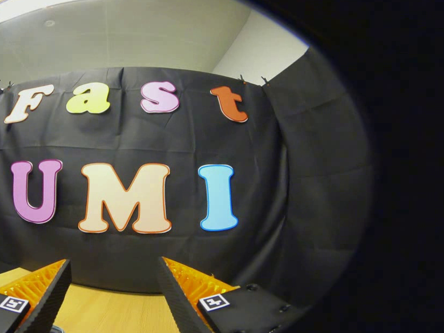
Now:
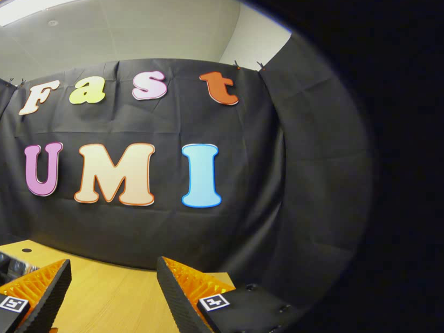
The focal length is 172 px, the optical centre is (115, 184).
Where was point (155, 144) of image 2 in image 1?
[169, 164]
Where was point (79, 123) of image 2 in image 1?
[79, 137]
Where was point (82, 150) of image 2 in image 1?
[85, 170]
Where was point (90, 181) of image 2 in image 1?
[98, 207]
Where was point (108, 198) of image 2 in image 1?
[119, 227]
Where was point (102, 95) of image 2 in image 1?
[107, 105]
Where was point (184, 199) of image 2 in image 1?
[202, 224]
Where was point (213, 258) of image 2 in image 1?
[225, 278]
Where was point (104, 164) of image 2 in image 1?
[113, 187]
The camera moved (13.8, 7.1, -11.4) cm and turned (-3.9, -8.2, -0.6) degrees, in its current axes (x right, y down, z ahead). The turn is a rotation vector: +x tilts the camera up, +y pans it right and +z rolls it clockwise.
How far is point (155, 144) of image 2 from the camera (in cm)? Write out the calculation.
In image 1: (169, 164)
Lens distortion: too large to triangulate
Depth by eye ≈ 74.7 cm
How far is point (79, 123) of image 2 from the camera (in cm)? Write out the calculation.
In image 1: (79, 137)
Lens distortion: too large to triangulate
Depth by eye ≈ 84.9 cm
